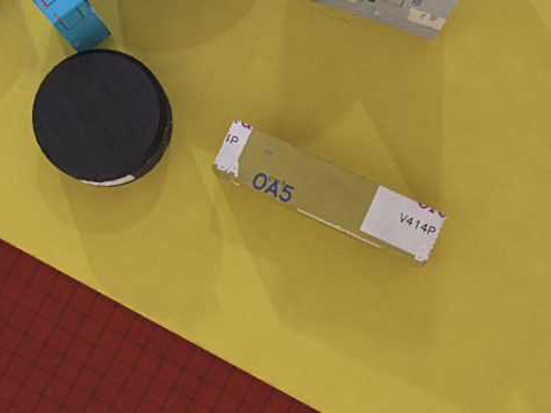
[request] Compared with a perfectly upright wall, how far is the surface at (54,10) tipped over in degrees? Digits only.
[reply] 90
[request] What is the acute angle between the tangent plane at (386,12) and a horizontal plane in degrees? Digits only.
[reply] 90
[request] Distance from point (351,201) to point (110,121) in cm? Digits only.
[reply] 15.8
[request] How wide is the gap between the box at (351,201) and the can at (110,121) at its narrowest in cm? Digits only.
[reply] 3.6
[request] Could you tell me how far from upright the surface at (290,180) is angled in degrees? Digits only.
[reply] 90
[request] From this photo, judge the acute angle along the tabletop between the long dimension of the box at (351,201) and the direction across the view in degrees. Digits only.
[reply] 25
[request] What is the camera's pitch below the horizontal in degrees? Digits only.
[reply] 85
